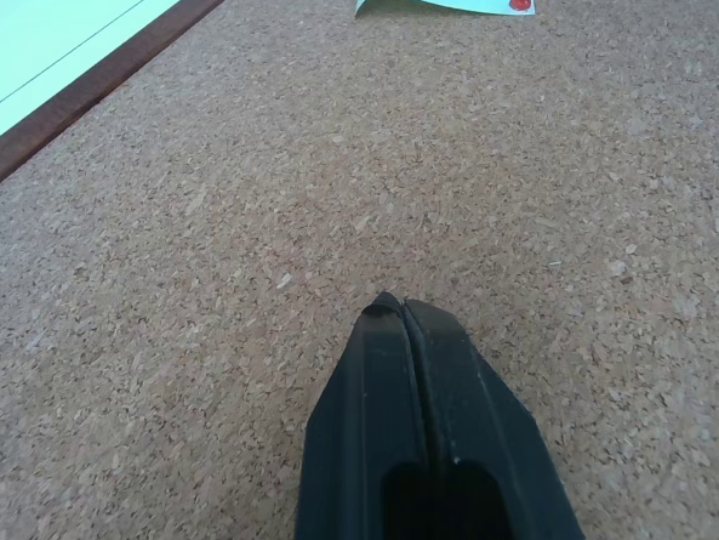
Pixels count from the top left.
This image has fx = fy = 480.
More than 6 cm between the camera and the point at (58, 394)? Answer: yes
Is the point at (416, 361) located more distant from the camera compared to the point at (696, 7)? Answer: no
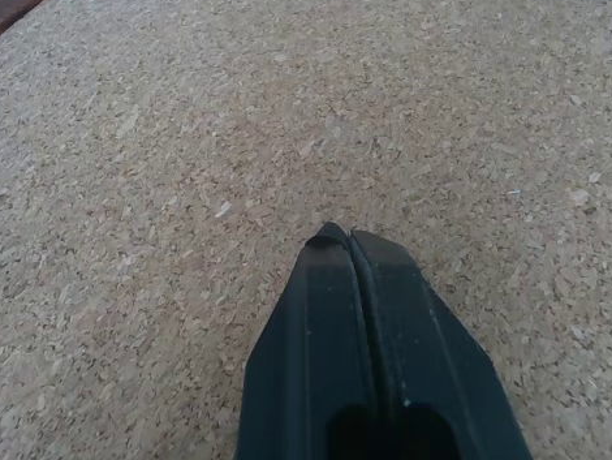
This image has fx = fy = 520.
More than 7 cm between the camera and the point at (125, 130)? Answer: yes
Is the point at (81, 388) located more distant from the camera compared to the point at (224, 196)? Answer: no
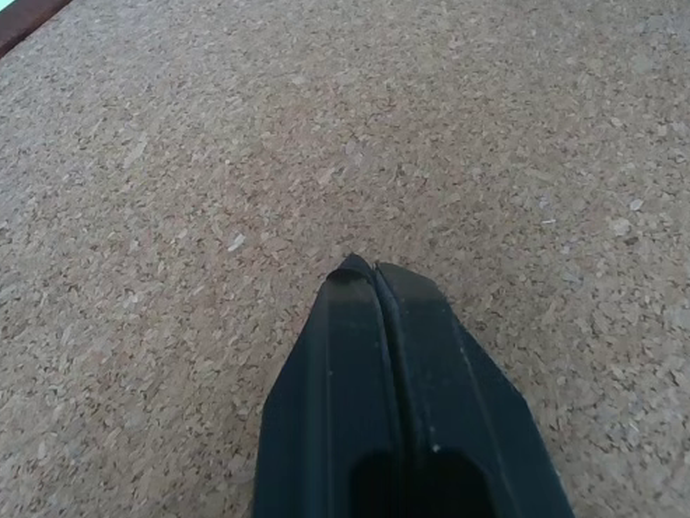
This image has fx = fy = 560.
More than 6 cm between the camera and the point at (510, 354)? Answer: yes
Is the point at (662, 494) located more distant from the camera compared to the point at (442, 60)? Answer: no
